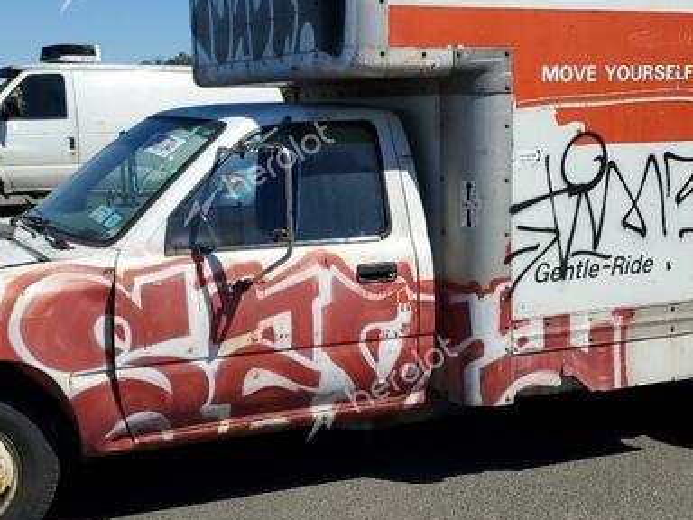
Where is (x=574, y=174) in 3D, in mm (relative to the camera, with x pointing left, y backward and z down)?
(-1068, -5185, -402)

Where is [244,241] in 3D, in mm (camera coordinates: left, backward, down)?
(439, -4840, -82)

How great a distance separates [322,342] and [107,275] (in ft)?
3.20

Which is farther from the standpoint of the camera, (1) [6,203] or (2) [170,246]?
(1) [6,203]

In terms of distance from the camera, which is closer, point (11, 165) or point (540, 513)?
point (540, 513)

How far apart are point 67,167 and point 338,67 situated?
11624 mm

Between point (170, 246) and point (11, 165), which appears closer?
point (170, 246)

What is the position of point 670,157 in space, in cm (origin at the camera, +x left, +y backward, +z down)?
(-158, -538, -50)

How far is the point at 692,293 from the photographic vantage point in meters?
5.56

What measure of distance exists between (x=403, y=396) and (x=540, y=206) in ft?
3.56

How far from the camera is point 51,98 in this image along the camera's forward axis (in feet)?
51.2

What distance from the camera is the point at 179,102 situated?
52.3 feet

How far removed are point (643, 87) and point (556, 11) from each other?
1.95 ft

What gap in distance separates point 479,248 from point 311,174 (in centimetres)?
83

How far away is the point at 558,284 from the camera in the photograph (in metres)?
5.24

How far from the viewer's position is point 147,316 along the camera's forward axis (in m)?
4.65

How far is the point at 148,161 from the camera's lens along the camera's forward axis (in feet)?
16.9

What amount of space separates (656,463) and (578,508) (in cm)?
81

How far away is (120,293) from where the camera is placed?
4.60 m

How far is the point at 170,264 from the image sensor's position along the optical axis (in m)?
4.69

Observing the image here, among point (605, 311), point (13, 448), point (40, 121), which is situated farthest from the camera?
point (40, 121)

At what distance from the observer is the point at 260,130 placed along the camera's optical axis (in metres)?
4.97

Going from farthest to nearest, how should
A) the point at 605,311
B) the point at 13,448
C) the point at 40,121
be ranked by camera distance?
1. the point at 40,121
2. the point at 605,311
3. the point at 13,448
